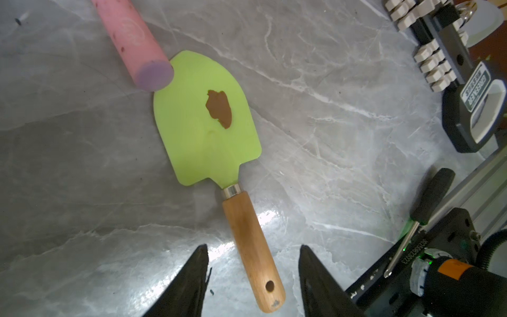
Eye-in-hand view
Prompt: Lining up with the green hand trowel — what's the left/right and up/down move for the gripper? No need to be exact.
Response: Left 0.04m, up 0.03m

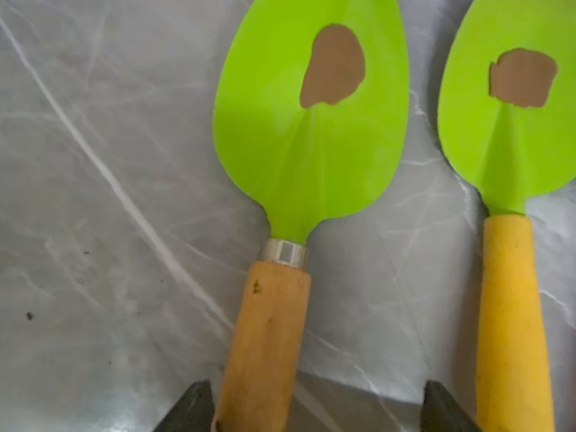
Prompt: Lining up with the green hand trowel seen at (312, 100) — what's the left/right and up/down move for the gripper? No need to be exact.
Response: Left 0.00m, up 0.06m

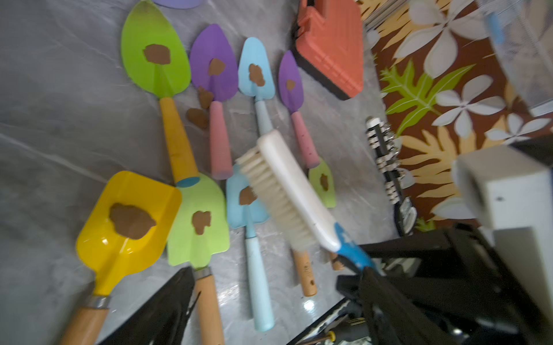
Prompt: Lining up with the white brush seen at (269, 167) — what's the left/right and up/down move for the gripper? No need to be exact.
Response: Left 0.00m, up 0.03m

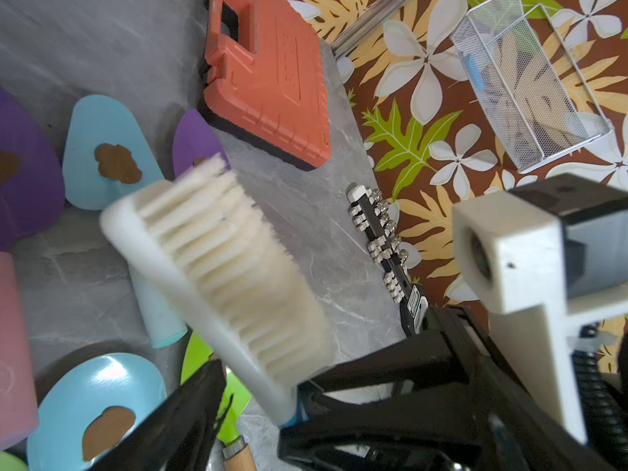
Prompt: Lining up with the brown soil blob seen at (113, 155) — what's the left/right and up/down move for the gripper? No need to be exact.
Response: Left 0.20m, up 0.03m

